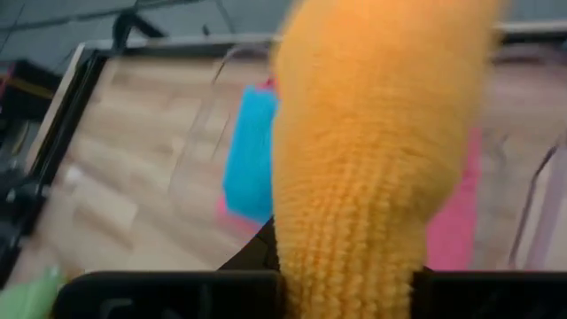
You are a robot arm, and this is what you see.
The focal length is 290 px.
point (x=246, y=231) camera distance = 334 mm
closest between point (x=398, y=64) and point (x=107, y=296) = Point (x=107, y=296)
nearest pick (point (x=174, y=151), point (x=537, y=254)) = Point (x=537, y=254)
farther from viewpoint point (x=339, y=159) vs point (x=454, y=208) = Point (x=454, y=208)
